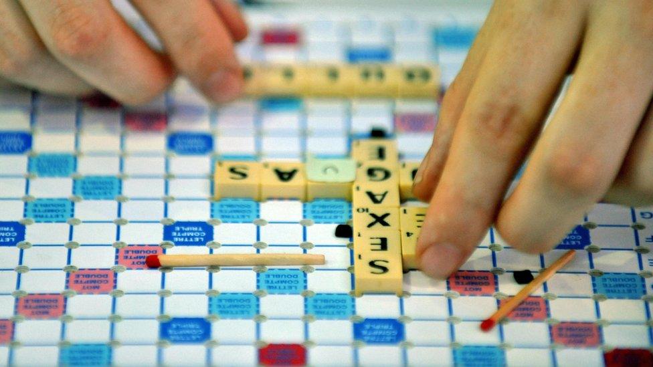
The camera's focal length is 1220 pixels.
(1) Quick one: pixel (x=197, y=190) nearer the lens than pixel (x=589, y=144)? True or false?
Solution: false
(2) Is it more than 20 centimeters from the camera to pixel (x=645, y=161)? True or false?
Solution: true
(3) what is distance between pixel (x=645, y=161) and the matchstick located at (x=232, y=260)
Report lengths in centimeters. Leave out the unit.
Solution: 11.1
